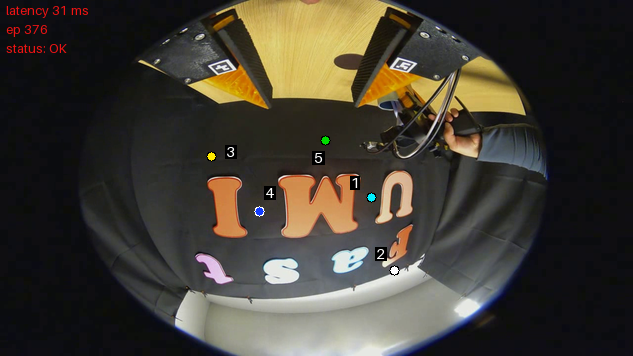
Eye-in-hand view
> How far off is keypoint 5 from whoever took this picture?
658 mm
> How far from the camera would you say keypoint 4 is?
604 mm
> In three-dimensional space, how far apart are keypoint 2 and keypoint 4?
1192 mm
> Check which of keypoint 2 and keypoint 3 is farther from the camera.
keypoint 2
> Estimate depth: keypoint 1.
753 mm
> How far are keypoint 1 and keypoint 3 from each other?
761 mm
